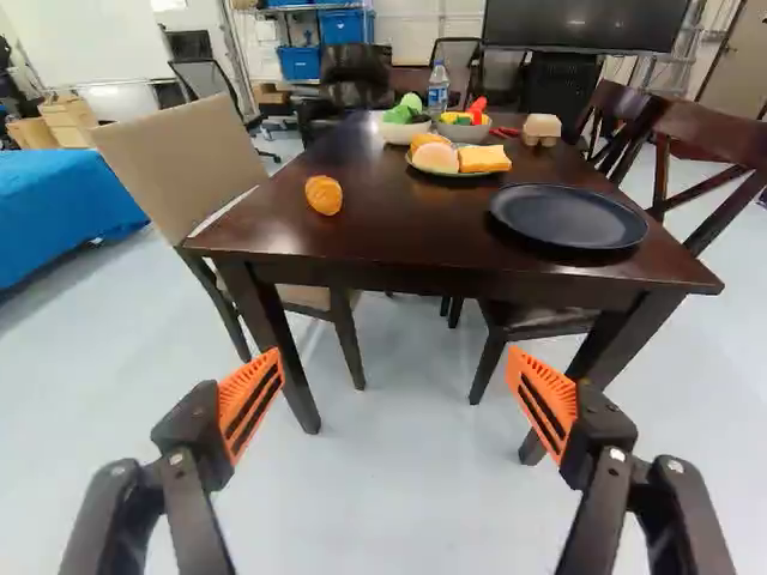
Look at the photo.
the pale block to the bottle dist (millimeters) ... 345
the empty dark plate range from camera (millimeters) ... 506
distance camera to the pale block (millimeters) ... 833
the golden-brown croissant est. width (millimeters) ... 68
